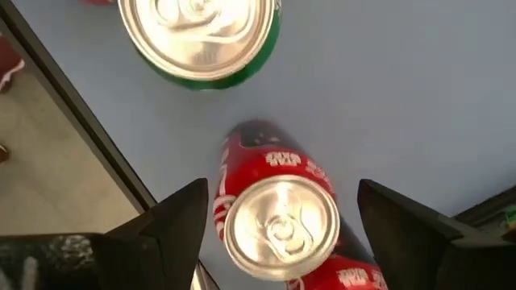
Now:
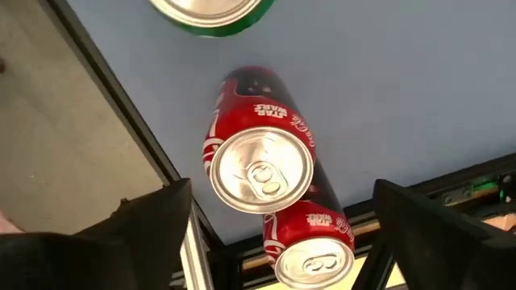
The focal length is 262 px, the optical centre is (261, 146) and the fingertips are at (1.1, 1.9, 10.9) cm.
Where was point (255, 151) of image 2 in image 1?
[272, 204]
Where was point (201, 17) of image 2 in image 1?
[201, 69]
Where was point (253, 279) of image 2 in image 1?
out of view
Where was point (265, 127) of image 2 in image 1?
[279, 177]
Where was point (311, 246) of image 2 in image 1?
out of view
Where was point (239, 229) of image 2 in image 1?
out of view
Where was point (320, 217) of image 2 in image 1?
[353, 273]
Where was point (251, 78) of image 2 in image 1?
[255, 131]
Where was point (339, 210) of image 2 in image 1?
[372, 261]
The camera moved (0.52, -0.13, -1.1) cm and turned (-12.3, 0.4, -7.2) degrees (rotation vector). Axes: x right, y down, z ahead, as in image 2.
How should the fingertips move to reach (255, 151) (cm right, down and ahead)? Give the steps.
Match in image 1: (272, 204)
Lens distortion: small
Corrected for the turn = (272, 204) rotated by (12.3, -0.4, 7.2) degrees = (266, 148)
Parallax in x = 266 - 255 = 11 px
Pixels from centre = 266 - 261 = 5 px
Depth = (focal length * move right - pixels from centre * move ahead) / parallax = (262 * 0.52 - 5 * (-1.1)) / 11 = (136.24 - (-5.5)) / 11 = 141.74 / 11 = 12.9 cm
Right of the camera = (x - centre x) * depth / focal length = (255 - 261) * 12.9 / 262 = -0.3 cm
Down from the camera = (y - centre y) * depth / focal length = (151 - 146) * 12.9 / 262 = 0.2 cm
Offset = (right, down, depth) - fingertips = (-0.3, 0.2, 12.9) - (1.1, 1.9, 10.9) = (-1.4, -1.7, 2.0) cm
Between the fingers? no
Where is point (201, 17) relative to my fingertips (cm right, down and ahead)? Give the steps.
Match in image 1: (201, 69)
Lens distortion: small
Corrected for the turn = (201, 69) rotated by (12.3, -0.4, 7.2) degrees = (208, -5)
Parallax in y = -5 - 17 = -22 px
Pixels from centre = -5 - 146 = -151 px
Depth = (focal length * move down - pixels from centre * move ahead) / parallax = (262 * (-0.13) - (-151) * (-1.1)) / (-22) = (-34.06 - 166.1) / (-22) = -200.16 / (-22) = 9.1 cm
Right of the camera = (x - centre x) * depth / focal length = (201 - 261) * 9.1 / 262 = -2.1 cm
Down from the camera = (y - centre y) * depth / focal length = (17 - 146) * 9.1 / 262 = -4.5 cm
Offset = (right, down, depth) - fingertips = (-2.1, -4.5, 9.1) - (1.1, 1.9, 10.9) = (-3.2, -6.4, -1.8) cm
Between the fingers? no
